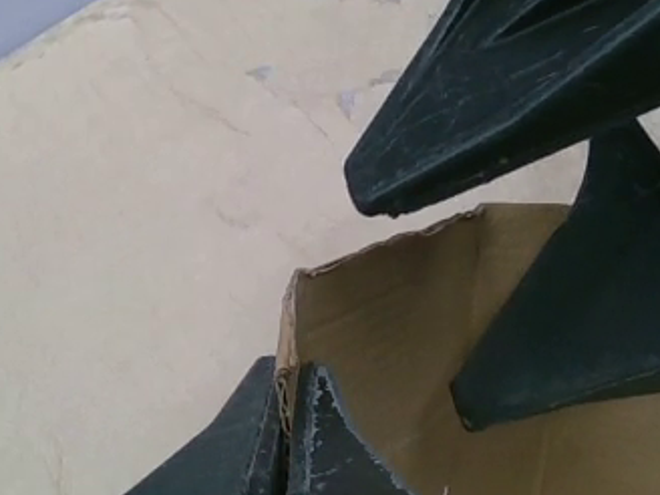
> What's the distance to pixel 343,83 from the camera position? Roughly is fine.
Approximately 533 mm
> In this picture, how far from the camera is pixel 610,355? Roughly is fine.
Approximately 179 mm
> Estimate the distance from the camera to pixel 306,117. Roughly is fine.
Approximately 513 mm
> What's the distance from my viewpoint to pixel 121,419? Roughly is fine.
Approximately 384 mm
